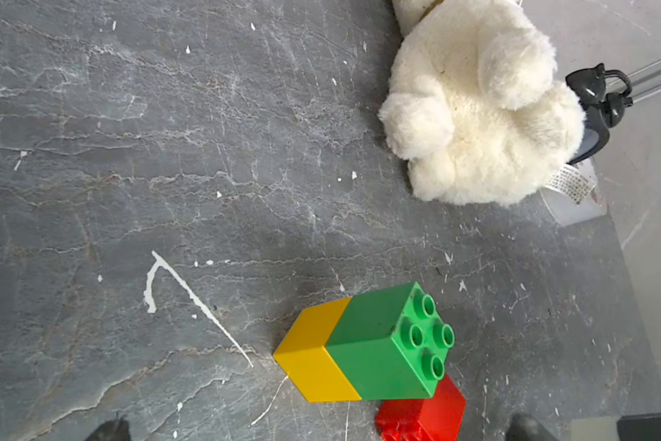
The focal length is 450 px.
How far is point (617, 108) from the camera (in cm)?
45.0
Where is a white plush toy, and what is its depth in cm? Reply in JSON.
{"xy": [483, 121], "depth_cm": 33.9}
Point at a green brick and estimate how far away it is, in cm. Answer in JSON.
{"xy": [389, 341], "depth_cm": 18.0}
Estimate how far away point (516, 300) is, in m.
0.43
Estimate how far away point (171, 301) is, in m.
0.20
